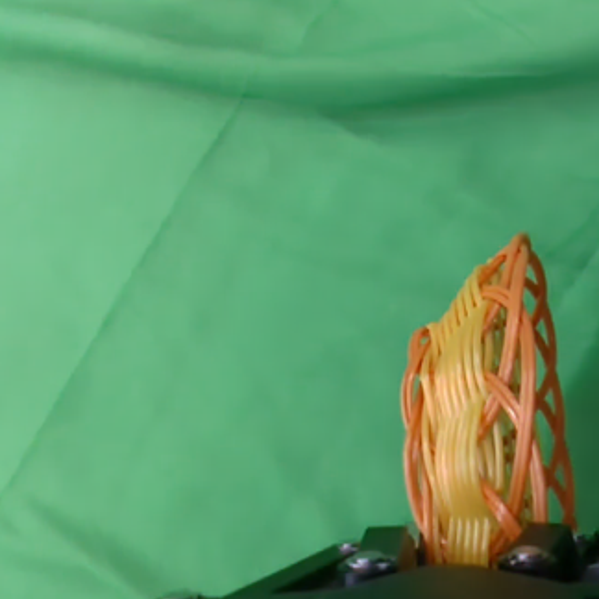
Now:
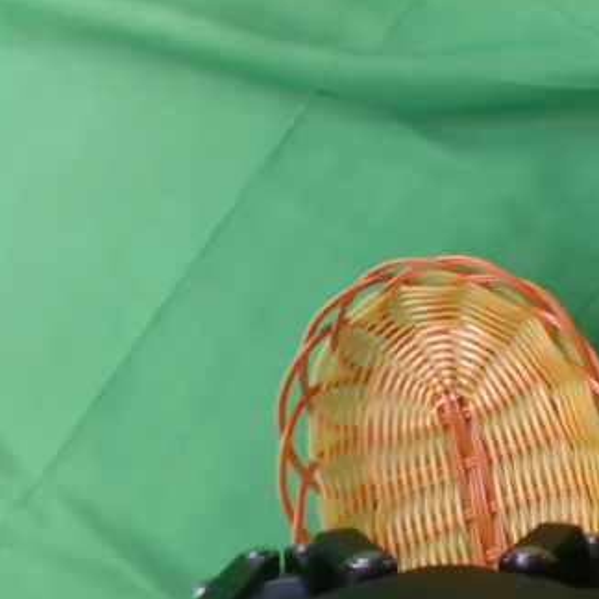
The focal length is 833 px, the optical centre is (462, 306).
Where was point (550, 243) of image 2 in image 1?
[478, 225]
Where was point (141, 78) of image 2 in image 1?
[72, 92]
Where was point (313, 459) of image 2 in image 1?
moved
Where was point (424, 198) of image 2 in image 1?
[356, 191]
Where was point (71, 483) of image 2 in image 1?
[36, 491]
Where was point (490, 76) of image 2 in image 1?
[410, 69]
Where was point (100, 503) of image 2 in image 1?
[66, 509]
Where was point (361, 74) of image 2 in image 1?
[286, 75]
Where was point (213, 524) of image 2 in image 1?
[177, 519]
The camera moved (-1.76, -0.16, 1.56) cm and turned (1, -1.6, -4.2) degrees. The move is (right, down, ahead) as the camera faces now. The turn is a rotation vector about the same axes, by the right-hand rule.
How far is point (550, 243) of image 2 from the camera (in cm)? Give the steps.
Same point in image 1: (478, 225)
Lens distortion: small
Without the rotation = (478, 225) rotated by (-1, 1.6, 4.2) degrees = (507, 242)
Shift in x = 507 - 550 = -43 px
Pixels from centre = 507 - 462 = 45 px
Depth = (focal length * move right - pixels from centre * move ahead) / shift = (833 * (-1.76) - 45 * 1.56) / (-43) = (-1466.08 - 70.2) / (-43) = -1536.28 / (-43) = 35.7 cm
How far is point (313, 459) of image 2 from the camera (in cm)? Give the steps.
Same point in image 1: it moved, so can't triangulate
Depth ≈ 35.0 cm
